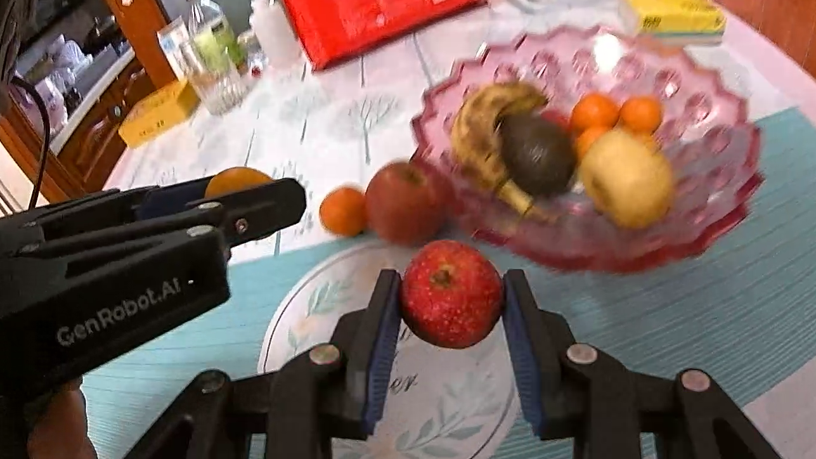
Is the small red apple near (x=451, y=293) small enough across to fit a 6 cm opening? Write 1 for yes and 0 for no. 1
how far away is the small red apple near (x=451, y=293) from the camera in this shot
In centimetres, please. 10.3 cm
